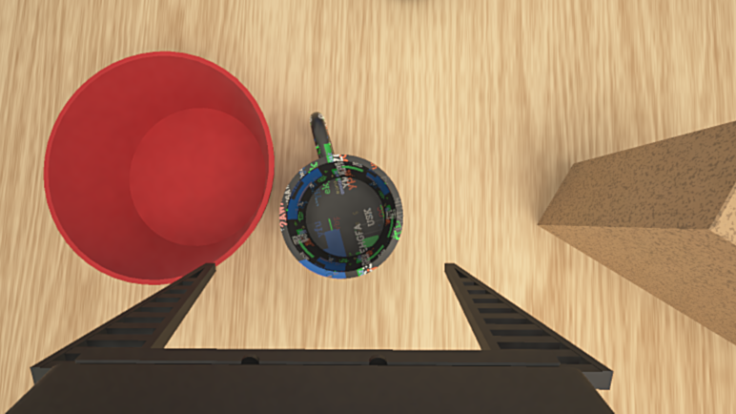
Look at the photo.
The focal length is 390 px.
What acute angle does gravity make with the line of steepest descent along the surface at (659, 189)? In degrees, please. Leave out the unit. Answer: 0
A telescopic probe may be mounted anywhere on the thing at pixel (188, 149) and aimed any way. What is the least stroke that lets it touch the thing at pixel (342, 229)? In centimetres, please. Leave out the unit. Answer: 0.9
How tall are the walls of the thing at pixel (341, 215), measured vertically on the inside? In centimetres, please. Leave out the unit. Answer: 6.3
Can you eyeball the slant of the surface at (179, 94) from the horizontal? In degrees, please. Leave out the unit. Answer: 72
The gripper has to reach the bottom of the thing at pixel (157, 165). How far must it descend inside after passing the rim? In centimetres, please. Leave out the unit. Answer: 6.1
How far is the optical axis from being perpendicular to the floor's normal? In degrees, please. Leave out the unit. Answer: 88
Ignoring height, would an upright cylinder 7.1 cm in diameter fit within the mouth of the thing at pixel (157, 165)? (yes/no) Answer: Yes.
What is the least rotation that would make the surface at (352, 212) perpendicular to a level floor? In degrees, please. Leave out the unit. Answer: 90
